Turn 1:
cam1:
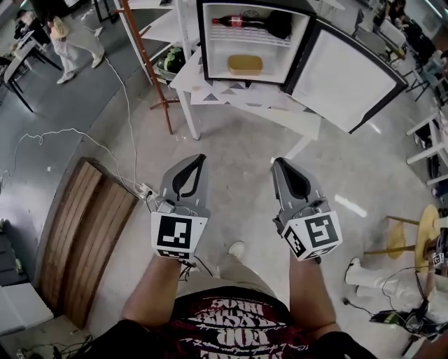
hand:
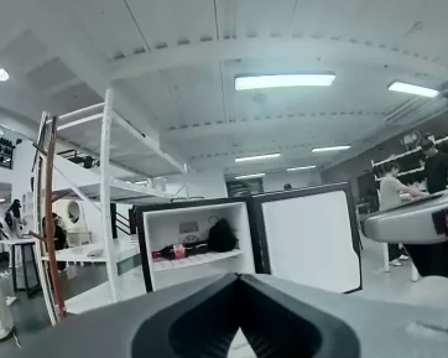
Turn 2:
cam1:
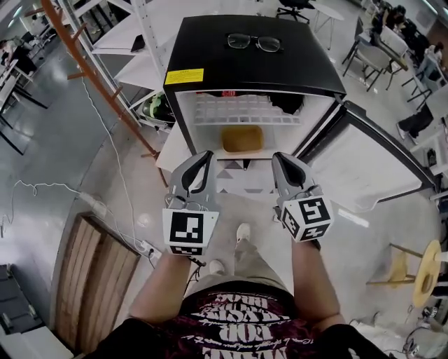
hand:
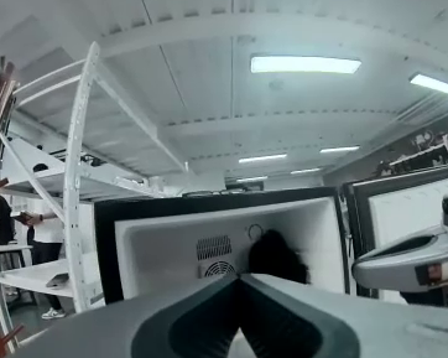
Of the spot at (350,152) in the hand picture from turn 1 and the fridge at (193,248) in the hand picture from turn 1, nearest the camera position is the fridge at (193,248) in the hand picture from turn 1.
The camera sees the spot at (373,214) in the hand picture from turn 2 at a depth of 1 ft.
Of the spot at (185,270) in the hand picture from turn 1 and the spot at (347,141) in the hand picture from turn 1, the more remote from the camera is the spot at (347,141) in the hand picture from turn 1.
